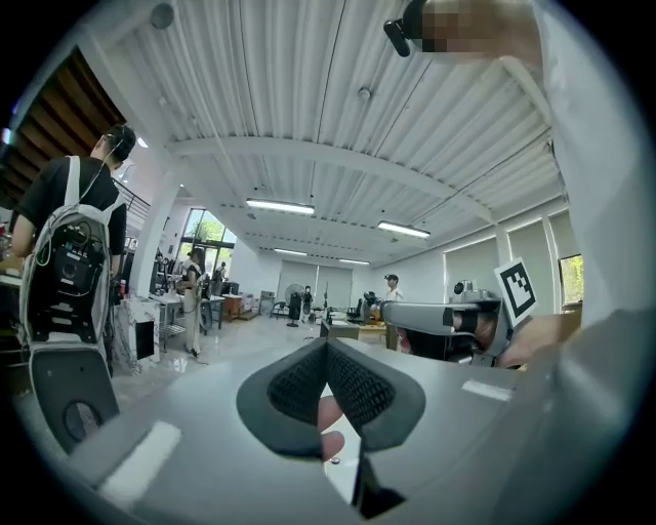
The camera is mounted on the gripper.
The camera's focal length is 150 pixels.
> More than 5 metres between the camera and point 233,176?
no
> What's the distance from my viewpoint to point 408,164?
roughly 1.68 metres
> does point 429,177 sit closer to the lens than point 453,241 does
yes
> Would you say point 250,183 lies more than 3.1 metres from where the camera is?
no
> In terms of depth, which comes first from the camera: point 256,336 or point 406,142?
point 406,142
